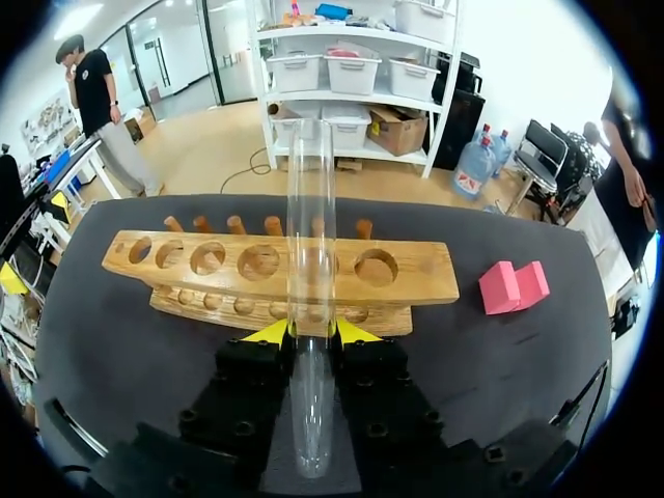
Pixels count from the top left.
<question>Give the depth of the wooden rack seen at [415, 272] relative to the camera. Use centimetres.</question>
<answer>About 10.2 centimetres.</answer>
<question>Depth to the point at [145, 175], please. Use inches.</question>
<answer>About 53.2 inches.</answer>
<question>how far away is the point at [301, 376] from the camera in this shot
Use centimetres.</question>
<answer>About 8.4 centimetres.</answer>
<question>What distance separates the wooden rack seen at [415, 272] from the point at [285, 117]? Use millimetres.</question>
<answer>About 1417 millimetres.</answer>
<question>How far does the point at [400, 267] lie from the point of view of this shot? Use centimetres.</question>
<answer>About 10.4 centimetres.</answer>
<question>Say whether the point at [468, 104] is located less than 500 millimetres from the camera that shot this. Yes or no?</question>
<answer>No.</answer>
